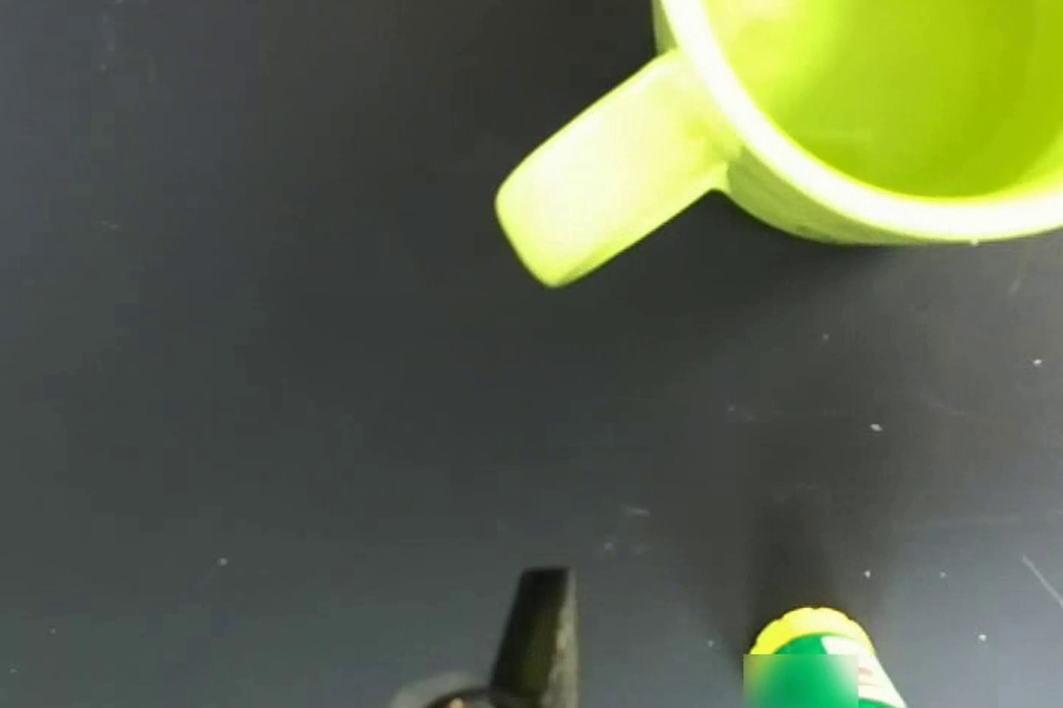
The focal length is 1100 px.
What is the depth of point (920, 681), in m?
0.27
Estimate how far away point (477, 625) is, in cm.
26.1
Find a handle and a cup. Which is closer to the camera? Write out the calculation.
Handle: at (627, 166), depth ~ 16.4 cm
Cup: at (912, 91), depth ~ 23.6 cm
Compare the depths: 16.4 < 23.6
Closer: handle
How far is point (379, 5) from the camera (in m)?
0.23
